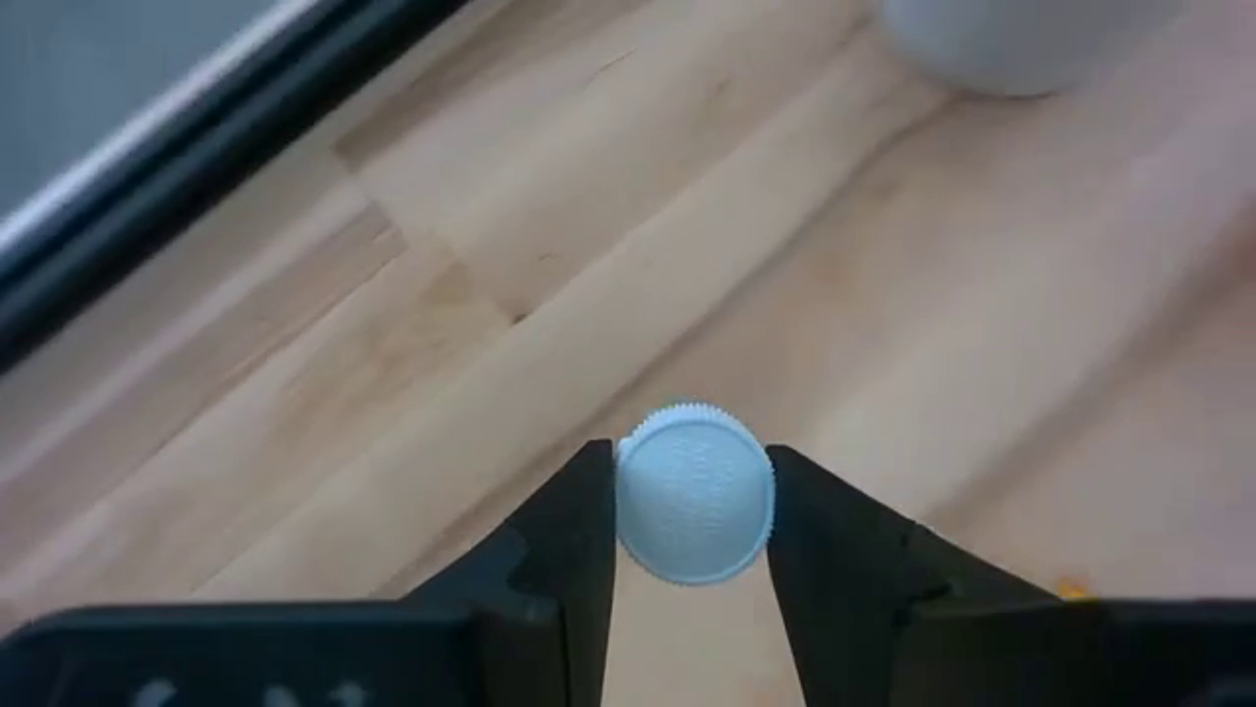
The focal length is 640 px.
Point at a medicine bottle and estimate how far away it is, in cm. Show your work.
Location: (691, 493)
Opposite edges: (695, 403), (695, 586)
Span in pixels = 586 − 403 = 183 px
Actual span ≈ 2.7 cm
Distance = focal length × actual span / span in pixels = 640 × 2.7 / 183 = 9.4 cm
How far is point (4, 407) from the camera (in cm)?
20.7
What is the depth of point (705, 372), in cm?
20.7
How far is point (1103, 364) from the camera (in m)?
0.21
